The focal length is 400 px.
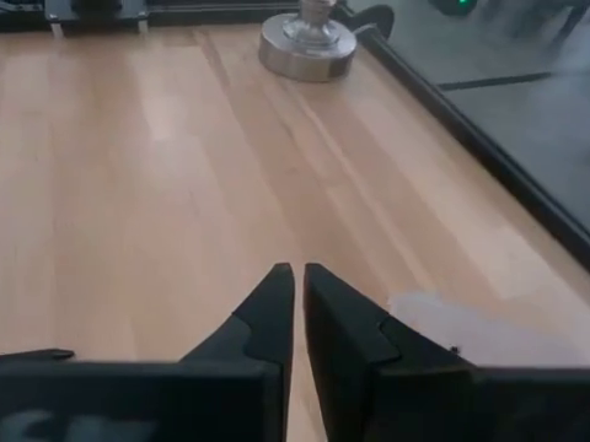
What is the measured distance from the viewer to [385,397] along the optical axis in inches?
2.06

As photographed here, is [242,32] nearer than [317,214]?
No

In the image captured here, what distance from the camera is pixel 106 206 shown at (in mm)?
321

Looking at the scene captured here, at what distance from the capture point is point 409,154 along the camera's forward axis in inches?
17.44

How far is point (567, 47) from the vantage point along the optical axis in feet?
9.850

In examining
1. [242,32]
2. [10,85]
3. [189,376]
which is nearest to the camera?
[189,376]

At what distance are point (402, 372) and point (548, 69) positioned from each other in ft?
10.864

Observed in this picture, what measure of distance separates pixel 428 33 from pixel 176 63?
2.792 m

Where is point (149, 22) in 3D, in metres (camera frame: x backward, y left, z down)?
(-0.527, 0.199, -0.271)

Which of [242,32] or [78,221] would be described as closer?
[78,221]

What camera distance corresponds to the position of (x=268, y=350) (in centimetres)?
6.1

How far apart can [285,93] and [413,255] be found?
0.250 meters

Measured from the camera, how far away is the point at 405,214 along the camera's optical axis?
1.246 ft

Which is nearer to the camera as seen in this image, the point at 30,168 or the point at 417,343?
the point at 417,343

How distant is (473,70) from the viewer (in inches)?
101.37

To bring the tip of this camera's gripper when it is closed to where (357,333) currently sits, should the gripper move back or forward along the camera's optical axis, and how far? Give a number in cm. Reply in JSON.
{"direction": "back", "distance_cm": 4.2}

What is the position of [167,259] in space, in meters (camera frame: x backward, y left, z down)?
(-0.299, 0.098, 0.030)

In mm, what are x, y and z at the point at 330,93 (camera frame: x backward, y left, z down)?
(-495, -42, -156)

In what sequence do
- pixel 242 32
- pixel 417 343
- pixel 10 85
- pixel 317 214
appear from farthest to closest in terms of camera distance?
pixel 242 32
pixel 10 85
pixel 317 214
pixel 417 343

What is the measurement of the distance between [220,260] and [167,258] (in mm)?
41

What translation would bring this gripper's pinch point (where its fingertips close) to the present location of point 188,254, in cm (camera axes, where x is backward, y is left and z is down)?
(-19.7, 8.4, 0.8)

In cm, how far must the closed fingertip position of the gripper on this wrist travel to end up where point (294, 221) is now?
24.0

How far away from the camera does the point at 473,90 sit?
2.425m

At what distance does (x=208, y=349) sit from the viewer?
2.41 inches

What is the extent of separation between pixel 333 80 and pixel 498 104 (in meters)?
2.204

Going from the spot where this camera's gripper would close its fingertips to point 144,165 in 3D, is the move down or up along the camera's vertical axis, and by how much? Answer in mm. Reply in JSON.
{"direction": "up", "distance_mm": 70}

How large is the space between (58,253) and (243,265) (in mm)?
140
